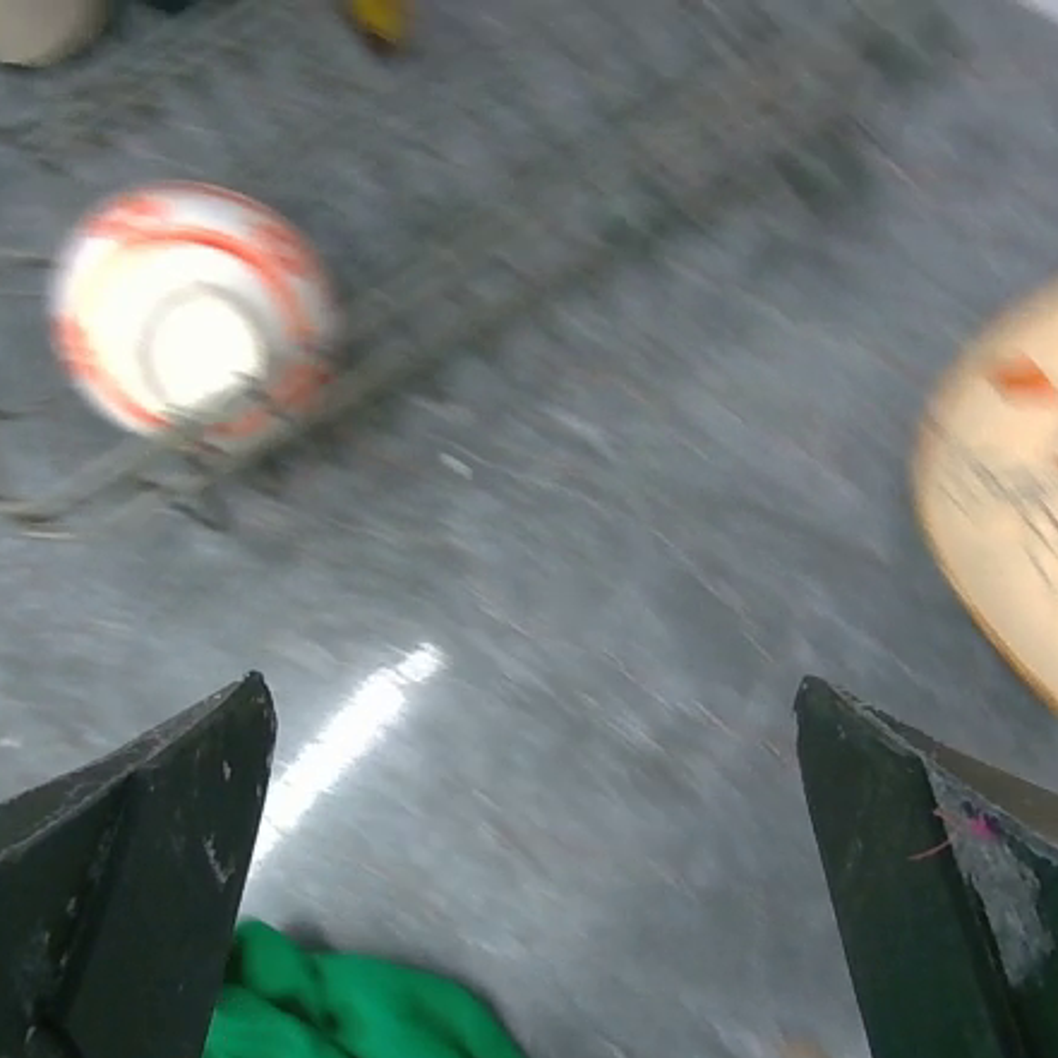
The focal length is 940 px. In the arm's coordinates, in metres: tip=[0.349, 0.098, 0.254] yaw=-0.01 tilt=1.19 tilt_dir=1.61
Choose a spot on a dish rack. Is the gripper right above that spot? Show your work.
Dish rack: pixel (466, 178)
Where the gripper would land: (613, 819)
Gap right in the picture ≈ -0.062 m
Gap up in the picture ≈ 0.307 m
Picture right, in the arm's axes = (cos(yaw), sin(yaw)) = (cos(-0.01), sin(-0.01)) = (1.000, -0.010)
Picture up, in the arm's axes = (-sin(yaw), cos(yaw)) = (0.010, 1.000)
Move = gap right * picture right + gap up * picture up = -0.062 * (1.000, -0.010) + 0.307 * (0.010, 1.000) = (-0.059, 0.308) m
Goal = tip + move = (0.349, 0.098) + (-0.059, 0.308) = (0.290, 0.406) m
Distance to move = sqrt((-0.059)^2 + 0.308^2) = 0.314 m
Lined up (within 0.02 m)? 0.314 >= 0.02, so no
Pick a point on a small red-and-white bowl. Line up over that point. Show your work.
Small red-and-white bowl: pixel (190, 298)
Where the gripper would land: (613, 819)
Gap right in the picture ≈ -0.148 m
Gap up in the picture ≈ 0.186 m
Picture right, in the arm's axes = (cos(yaw), sin(yaw)) = (cos(-0.01), sin(-0.01)) = (1.000, -0.010)
Picture up, in the arm's axes = (-sin(yaw), cos(yaw)) = (0.010, 1.000)
Move = gap right * picture right + gap up * picture up = -0.148 * (1.000, -0.010) + 0.186 * (0.010, 1.000) = (-0.146, 0.187) m
Goal = tip + move = (0.349, 0.098) + (-0.146, 0.187) = (0.203, 0.285) m
Distance to move = sqrt((-0.146)^2 + 0.187^2) = 0.237 m
Lined up to begin with (within 0.02 m)? 0.237 >= 0.02, so no
